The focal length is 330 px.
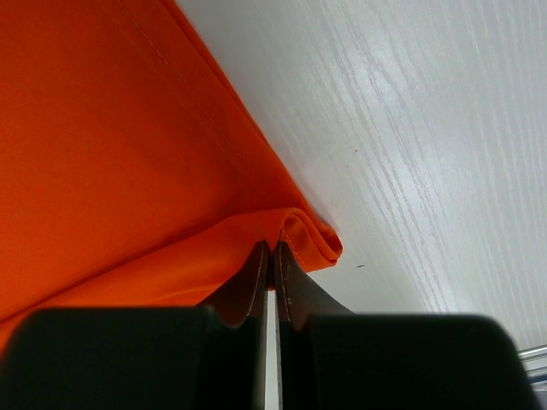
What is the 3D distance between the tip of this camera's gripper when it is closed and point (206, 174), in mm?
46

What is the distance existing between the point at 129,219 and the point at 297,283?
107mm

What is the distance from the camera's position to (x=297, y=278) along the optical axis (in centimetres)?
9.9

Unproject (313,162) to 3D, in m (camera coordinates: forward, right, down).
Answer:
(0.152, 0.017, -0.022)

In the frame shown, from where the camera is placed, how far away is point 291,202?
0.161 m

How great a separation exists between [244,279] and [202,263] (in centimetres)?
7.9

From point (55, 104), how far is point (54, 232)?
0.071 meters

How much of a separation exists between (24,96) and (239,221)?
100 mm

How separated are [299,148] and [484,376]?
0.126m

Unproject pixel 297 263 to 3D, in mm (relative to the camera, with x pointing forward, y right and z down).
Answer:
(113, 7, 18)

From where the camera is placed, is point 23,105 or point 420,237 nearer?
point 23,105

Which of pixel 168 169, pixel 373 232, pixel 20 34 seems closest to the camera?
pixel 20 34

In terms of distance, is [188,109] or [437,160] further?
[437,160]

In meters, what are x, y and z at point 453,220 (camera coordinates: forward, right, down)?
(0.180, 0.097, 0.006)

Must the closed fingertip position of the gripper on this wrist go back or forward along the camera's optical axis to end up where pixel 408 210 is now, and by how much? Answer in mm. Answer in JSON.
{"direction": "forward", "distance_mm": 24}

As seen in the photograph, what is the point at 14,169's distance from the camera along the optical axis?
0.475ft

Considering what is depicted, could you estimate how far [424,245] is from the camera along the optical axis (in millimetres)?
192

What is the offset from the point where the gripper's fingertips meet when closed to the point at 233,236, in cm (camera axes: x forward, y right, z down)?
(1.5, -1.9, -0.5)

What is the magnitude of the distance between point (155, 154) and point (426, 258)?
16.4cm

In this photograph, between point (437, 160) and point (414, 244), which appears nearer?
point (437, 160)

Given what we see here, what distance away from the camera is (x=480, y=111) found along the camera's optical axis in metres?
0.138

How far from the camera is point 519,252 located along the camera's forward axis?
0.656 feet

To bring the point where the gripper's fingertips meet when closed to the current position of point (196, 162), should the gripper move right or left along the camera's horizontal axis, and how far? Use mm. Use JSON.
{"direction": "left", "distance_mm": 34}

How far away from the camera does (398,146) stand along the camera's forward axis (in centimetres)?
14.8

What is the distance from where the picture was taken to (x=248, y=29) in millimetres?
115

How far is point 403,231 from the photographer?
0.184 meters

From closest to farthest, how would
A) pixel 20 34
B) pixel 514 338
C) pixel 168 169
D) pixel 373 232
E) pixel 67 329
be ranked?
pixel 67 329, pixel 20 34, pixel 168 169, pixel 373 232, pixel 514 338
